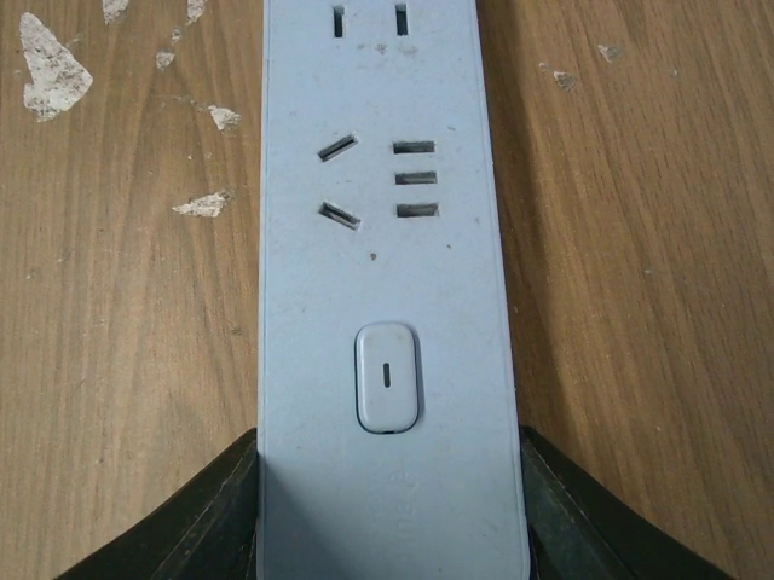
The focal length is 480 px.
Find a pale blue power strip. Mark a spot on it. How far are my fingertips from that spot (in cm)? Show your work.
Where the fingertips would meet: at (391, 454), depth ≈ 9.6 cm
Pale blue power strip: at (385, 242), depth ≈ 8.6 cm
Ahead = object depth - fingertip depth = 8.6 - 9.6 = -1.0 cm
Right of the fingertips ≈ -0.1 cm
Down from the fingertips ≈ -4.2 cm
Straight-line distance = √(ahead² + right² + down²) = √((-1.0)² + (-0.1)² + (-4.2)²) = 4.3 cm
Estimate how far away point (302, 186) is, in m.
0.09
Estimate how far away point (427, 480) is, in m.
0.08
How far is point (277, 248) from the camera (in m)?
0.08
